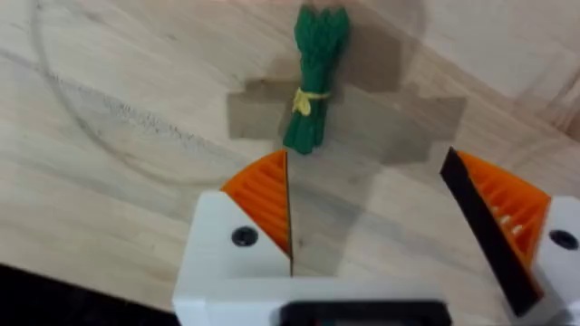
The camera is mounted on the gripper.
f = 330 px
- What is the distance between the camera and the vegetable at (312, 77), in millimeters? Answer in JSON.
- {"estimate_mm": 213}
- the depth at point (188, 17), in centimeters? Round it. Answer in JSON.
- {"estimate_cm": 22}
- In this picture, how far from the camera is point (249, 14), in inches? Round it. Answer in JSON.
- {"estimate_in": 9}
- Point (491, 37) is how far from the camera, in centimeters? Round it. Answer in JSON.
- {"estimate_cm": 23}
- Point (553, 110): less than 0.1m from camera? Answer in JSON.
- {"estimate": false}
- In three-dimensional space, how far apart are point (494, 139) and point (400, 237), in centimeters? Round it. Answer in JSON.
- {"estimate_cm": 11}
